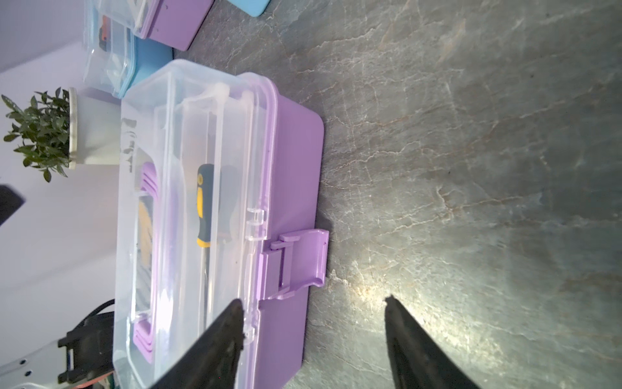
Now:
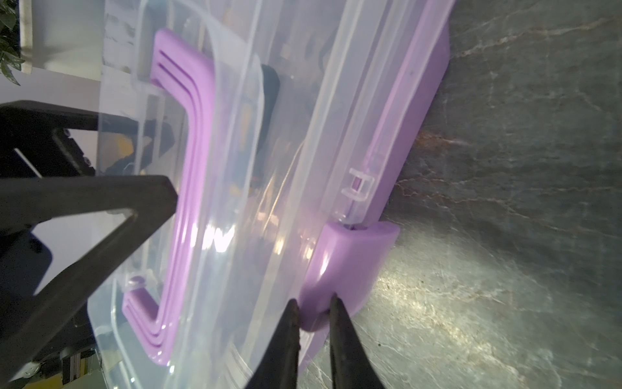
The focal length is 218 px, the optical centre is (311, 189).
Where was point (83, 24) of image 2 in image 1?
[109, 131]
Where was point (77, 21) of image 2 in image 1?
[105, 130]
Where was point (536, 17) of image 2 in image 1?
[314, 88]
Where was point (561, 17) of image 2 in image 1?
[321, 87]
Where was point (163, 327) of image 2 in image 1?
moved
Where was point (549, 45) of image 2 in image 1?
[320, 100]
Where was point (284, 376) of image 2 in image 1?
on the gripper
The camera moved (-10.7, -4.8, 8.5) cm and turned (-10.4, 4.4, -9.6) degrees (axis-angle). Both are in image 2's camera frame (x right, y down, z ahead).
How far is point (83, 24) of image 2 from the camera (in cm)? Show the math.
In image 1: (109, 131)
Lens distortion: small, but non-square pixels can throw off triangulation
Estimated depth ≈ 32.2 cm
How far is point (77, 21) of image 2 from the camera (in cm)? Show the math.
In image 1: (105, 130)
Lens distortion: small, but non-square pixels can throw off triangulation
Estimated depth ≈ 31.6 cm
